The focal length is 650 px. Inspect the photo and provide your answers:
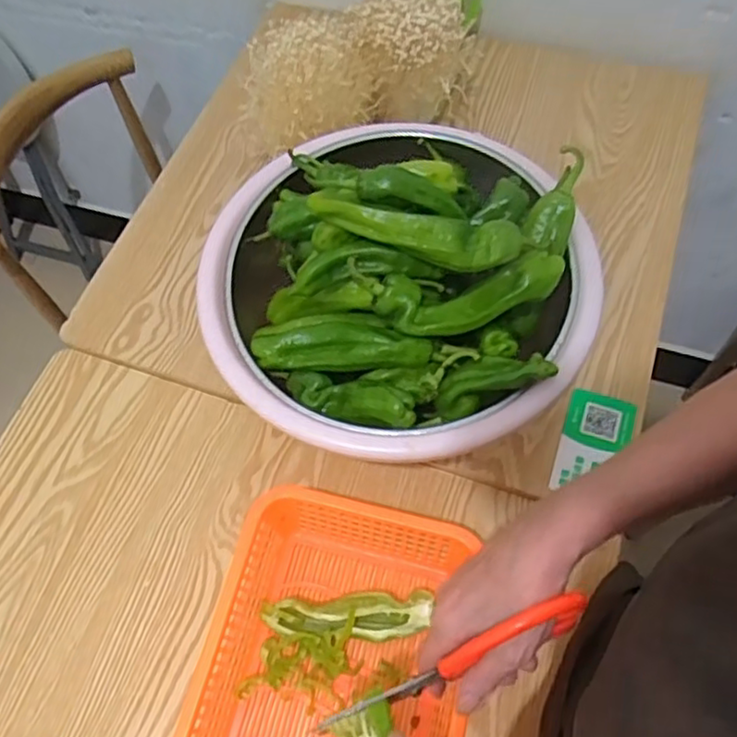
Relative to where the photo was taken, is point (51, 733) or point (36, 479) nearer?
point (51, 733)

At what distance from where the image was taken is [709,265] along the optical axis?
1.09m

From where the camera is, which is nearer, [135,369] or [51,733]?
[51,733]

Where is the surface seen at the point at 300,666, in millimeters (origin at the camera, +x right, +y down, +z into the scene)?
(-58, 247, 537)

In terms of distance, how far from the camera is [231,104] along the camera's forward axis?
0.73 metres

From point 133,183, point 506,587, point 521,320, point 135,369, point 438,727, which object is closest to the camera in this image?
point 506,587

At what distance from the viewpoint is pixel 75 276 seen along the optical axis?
65.17 inches

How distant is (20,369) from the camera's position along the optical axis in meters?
1.50

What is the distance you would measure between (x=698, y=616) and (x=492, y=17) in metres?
0.81

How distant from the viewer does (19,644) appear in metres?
0.56

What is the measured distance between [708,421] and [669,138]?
0.51m

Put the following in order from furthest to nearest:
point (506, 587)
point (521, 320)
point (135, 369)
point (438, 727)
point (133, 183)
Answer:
point (133, 183)
point (135, 369)
point (521, 320)
point (438, 727)
point (506, 587)

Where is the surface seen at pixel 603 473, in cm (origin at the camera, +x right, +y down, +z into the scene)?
(13.6, 6.2, 38.5)

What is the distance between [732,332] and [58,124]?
52.63 inches

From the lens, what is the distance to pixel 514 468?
0.61m

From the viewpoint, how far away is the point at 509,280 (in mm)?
533

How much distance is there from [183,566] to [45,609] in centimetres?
12.6

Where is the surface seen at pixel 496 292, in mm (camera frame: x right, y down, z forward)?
(102, -61, 533)

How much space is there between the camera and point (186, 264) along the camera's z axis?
71.7 centimetres

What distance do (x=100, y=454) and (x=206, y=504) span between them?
0.404 feet

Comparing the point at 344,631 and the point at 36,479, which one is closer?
the point at 344,631

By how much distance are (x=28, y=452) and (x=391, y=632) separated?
396 millimetres

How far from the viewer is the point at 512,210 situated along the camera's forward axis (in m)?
0.58
